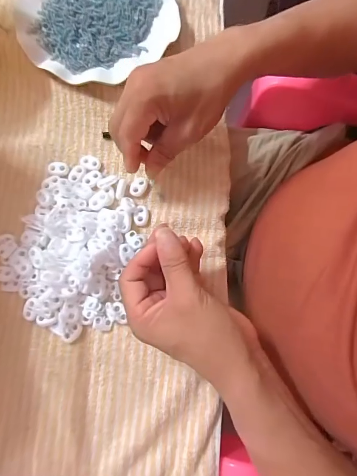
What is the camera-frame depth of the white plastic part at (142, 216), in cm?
34.4
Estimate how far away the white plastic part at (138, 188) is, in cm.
35.3
